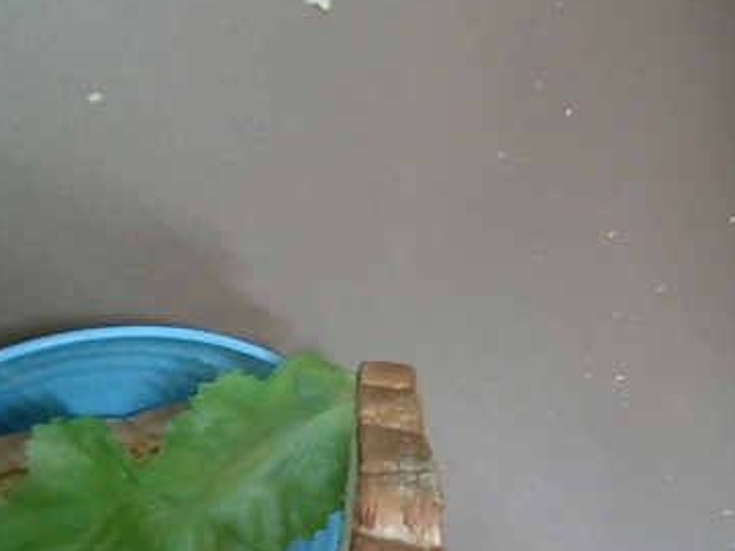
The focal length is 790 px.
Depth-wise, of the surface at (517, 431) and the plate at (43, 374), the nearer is the plate at (43, 374).
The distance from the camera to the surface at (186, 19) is 0.249 m.
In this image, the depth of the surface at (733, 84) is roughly 0.381 m.
